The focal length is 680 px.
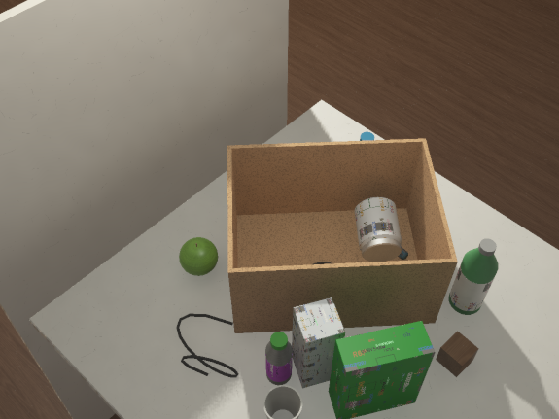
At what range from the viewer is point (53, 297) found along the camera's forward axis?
159.8 cm

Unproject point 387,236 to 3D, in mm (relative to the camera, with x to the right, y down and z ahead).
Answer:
(218, 55, 1357)

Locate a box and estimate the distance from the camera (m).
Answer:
[379, 369], 1.082 m

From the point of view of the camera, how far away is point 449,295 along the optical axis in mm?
1374

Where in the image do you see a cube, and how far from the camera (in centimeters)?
[457,354], 124.8 centimeters

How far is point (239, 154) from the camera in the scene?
4.443ft

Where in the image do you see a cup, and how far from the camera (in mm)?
(283, 408), 1231 mm

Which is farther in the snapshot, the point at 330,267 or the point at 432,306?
the point at 432,306

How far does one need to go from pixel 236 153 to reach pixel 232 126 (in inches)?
16.43

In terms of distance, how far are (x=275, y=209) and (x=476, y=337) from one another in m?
0.504

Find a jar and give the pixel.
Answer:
(378, 229)

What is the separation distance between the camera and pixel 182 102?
154.6cm

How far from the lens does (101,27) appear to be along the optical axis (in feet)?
4.102

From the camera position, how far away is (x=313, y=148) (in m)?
1.352

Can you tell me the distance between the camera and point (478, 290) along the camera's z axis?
1.282 m

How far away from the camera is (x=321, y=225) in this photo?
4.901ft

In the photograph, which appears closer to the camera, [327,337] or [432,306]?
[327,337]

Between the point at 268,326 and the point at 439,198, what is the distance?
410mm

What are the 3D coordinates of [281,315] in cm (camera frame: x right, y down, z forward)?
(0.4, 20.2, 128.6)

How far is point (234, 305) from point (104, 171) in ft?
1.503
